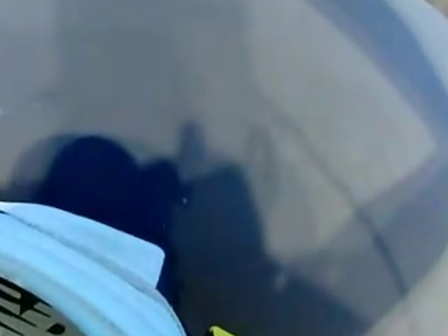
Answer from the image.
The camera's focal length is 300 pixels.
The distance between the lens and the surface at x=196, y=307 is 155mm.
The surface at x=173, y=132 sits 164mm from the camera.
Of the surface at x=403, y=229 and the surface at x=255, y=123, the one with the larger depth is the surface at x=403, y=229.
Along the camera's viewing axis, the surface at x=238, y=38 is 188mm out.
